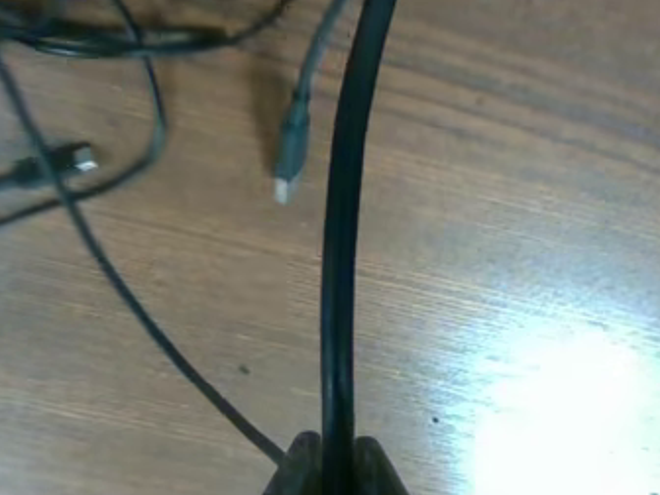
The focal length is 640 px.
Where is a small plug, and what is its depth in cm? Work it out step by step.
Position in the image: (295, 132)
Opposite edges: (283, 203), (302, 91)
Apparent size = √((302 - 283)² + (203 - 91)²) = 114 px
Real size ≈ 4.6 cm
Distance = focal length · real size / apparent size = 640 · 4.6 / 114 = 25.8 cm
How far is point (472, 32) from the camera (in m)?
0.243
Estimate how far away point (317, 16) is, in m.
0.241
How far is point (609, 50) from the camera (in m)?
0.246
